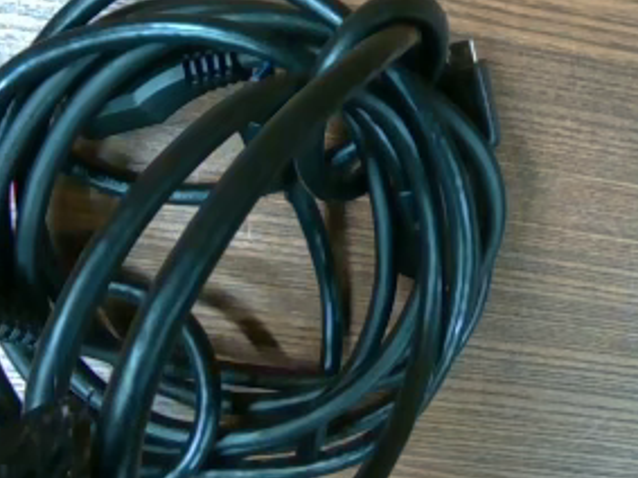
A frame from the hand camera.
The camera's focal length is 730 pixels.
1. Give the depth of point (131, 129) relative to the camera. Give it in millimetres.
181 millimetres from the camera.
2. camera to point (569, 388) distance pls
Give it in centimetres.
It's 19.6 centimetres away.
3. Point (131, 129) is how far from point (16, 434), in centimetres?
10.4 centimetres
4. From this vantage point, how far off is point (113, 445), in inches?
Roughly 4.0 inches from the viewpoint.
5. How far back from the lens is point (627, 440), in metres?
Depth: 0.199 metres.
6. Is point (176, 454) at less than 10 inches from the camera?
Yes
